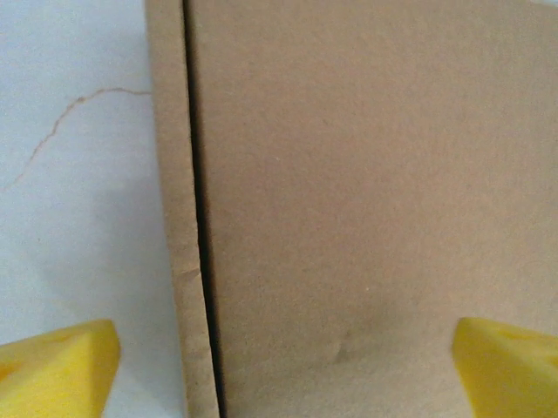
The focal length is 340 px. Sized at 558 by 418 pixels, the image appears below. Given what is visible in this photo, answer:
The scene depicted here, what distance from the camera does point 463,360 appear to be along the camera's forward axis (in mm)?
91

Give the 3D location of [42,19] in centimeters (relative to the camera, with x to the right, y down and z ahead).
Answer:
(-8.1, -6.5, 11.6)

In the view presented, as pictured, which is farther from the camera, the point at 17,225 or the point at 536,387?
the point at 17,225

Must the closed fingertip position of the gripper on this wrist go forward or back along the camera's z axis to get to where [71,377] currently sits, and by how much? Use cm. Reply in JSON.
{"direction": "back", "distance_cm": 1.8}

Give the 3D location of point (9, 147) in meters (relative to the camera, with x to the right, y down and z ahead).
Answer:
(-0.090, -0.020, 0.113)

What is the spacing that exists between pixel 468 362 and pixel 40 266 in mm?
136

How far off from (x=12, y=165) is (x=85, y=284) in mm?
47

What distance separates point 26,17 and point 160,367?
132 millimetres

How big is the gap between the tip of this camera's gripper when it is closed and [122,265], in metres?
0.069

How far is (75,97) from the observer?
0.120 m

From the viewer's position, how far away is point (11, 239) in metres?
0.113

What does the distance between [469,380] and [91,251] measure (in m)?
0.125

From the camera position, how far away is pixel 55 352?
73 millimetres

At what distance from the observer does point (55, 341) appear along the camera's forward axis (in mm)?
78

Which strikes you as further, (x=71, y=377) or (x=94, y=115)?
(x=94, y=115)

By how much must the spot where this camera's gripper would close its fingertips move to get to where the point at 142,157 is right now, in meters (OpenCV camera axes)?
(-0.053, -0.054, 0.034)

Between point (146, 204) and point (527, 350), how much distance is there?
0.397 ft

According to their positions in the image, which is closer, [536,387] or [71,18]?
[536,387]

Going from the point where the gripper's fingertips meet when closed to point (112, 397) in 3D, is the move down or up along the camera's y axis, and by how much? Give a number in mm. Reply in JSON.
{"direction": "down", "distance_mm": 34}

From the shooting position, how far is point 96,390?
85 mm

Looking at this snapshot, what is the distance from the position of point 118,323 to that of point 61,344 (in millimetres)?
51

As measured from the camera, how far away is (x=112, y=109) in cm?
12.4

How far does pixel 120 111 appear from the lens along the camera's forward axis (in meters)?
0.125

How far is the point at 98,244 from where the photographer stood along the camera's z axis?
123mm

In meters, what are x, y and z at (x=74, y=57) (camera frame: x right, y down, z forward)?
(-0.072, -0.053, 0.120)
